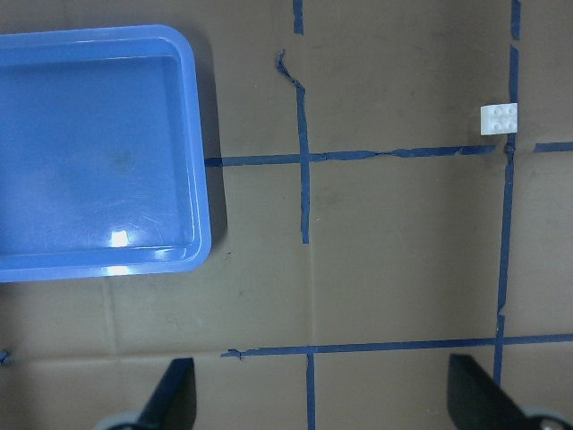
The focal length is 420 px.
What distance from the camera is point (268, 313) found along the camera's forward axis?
51.6 centimetres

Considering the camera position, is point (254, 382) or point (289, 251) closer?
point (289, 251)

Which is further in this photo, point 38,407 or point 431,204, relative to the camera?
point 38,407

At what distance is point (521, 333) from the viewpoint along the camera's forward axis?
1.719 ft

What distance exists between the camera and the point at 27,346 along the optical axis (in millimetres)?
524

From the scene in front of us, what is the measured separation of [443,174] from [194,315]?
34.5 centimetres

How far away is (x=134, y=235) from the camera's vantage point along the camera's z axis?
49.7 centimetres

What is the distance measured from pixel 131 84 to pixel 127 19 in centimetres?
6.9

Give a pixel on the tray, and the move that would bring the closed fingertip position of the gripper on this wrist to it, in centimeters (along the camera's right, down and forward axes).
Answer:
(99, 152), offset (-22.8, -12.9, 31.8)

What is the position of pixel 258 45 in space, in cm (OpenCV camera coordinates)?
(-3.3, -18.7, 45.8)

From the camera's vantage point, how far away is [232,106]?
0.469 m

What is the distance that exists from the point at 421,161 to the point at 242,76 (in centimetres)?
22.6

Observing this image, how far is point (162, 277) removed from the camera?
507mm

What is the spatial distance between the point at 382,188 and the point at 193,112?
23.0cm

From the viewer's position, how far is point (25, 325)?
0.519 metres

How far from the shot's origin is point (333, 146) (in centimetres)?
47.9

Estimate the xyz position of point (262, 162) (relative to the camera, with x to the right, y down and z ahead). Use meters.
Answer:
(-0.030, -0.061, 0.481)

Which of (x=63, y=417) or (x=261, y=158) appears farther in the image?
(x=63, y=417)
